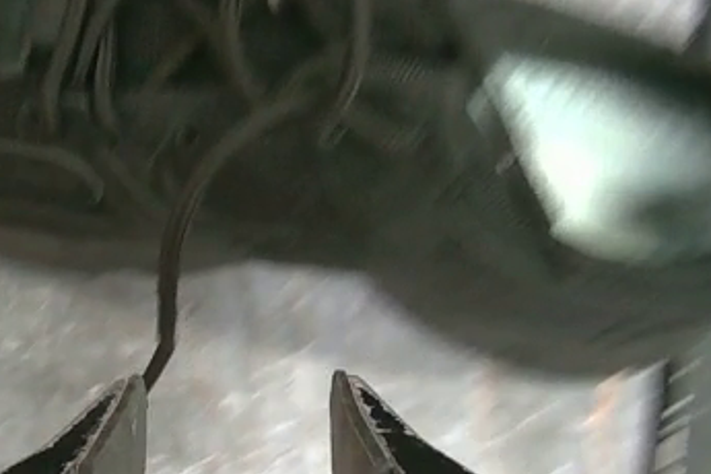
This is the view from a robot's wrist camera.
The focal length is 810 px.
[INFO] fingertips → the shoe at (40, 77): 81 mm
